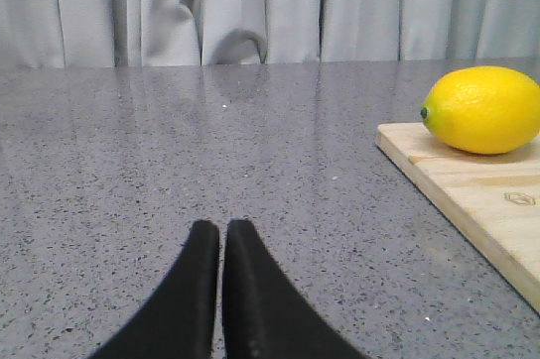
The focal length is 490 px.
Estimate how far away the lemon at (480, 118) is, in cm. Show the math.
Physical size: about 6.3 cm
Opposite edges: (480, 66), (480, 154)
Size in pixels = 154 - 66 = 88 px
Depth = focal length * physical size / size in pixels = 490 * 6.3 / 88 = 35.1 cm
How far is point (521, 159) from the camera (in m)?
0.357
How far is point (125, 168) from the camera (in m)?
0.398
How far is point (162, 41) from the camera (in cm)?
72.9
